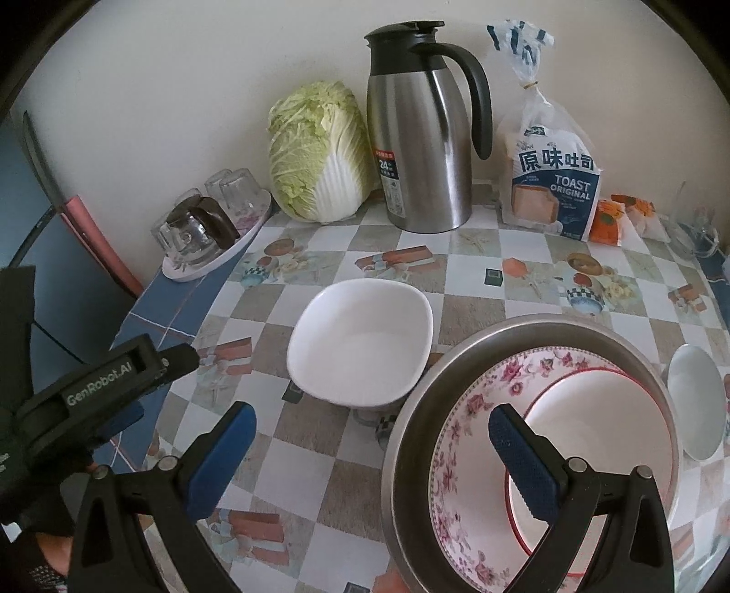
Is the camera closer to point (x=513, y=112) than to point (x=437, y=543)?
No

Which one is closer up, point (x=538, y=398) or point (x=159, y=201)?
Point (x=538, y=398)

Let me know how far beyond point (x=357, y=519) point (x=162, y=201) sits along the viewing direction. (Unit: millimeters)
430 mm

